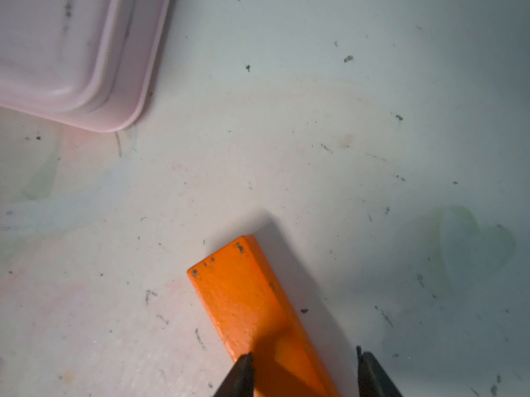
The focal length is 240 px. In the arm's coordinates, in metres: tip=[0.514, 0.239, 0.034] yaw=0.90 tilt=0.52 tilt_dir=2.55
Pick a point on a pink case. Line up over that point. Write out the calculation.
Pink case: pixel (54, 59)
Spot straight below the gripper: (301, 364)
Offset right in the picture ≈ -0.092 m
Offset up in the picture ≈ 0.107 m
Picture right, in the arm's axes = (cos(yaw), sin(yaw)) = (cos(0.90), sin(0.90)) = (0.622, 0.783)
Picture up, in the arm's axes = (-sin(yaw), cos(yaw)) = (-0.783, 0.622)
Move = offset right · picture right + offset up · picture up = -0.092 · (0.622, 0.783) + 0.107 · (-0.783, 0.622) = (-0.141, -0.005) m
Target = tip + move = (0.514, 0.239) + (-0.141, -0.005) = (0.373, 0.234) m
Distance to move = √((-0.141)² + (-0.005)²) = 0.141 m
Already lined up (within 0.02 m)? 0.141 ≥ 0.02, so no
